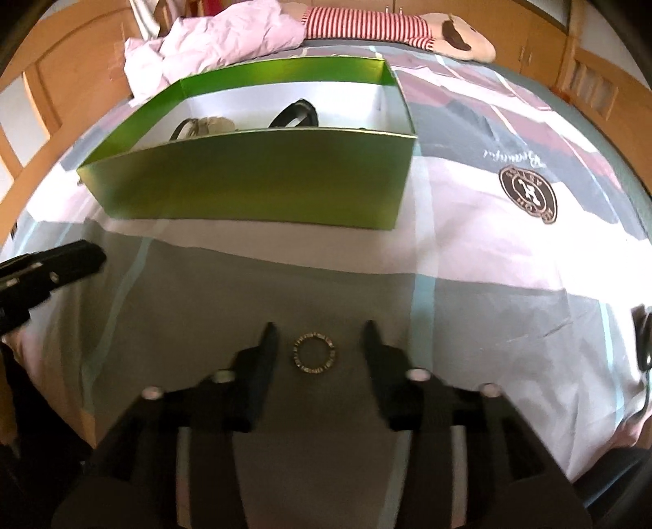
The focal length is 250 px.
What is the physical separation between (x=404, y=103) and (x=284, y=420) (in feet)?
0.624

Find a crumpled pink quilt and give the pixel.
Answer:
(228, 37)

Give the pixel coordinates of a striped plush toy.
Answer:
[390,22]

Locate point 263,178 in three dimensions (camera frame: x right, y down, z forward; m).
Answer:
(-0.034, -0.050, 0.136)

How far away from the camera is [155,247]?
0.167m

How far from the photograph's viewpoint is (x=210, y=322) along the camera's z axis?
5.29 inches

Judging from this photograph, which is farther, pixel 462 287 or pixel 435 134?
pixel 435 134

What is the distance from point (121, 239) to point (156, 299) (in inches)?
3.52

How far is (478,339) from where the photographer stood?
12.1 centimetres

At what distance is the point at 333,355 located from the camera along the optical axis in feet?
0.404

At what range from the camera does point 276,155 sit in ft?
0.399

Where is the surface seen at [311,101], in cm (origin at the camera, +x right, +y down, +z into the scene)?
(-1.3, -20.1, 26.2)

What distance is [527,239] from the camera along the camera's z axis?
0.157m

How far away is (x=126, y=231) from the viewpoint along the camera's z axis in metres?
0.179

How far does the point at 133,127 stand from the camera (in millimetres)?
186

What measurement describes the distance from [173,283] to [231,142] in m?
0.099

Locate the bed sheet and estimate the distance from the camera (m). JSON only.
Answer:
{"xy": [489, 264], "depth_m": 0.147}

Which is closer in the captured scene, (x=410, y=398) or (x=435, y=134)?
(x=410, y=398)

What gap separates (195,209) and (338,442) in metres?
0.177

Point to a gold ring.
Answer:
(314, 353)

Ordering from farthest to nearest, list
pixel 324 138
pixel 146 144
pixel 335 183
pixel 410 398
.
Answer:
pixel 146 144
pixel 335 183
pixel 324 138
pixel 410 398
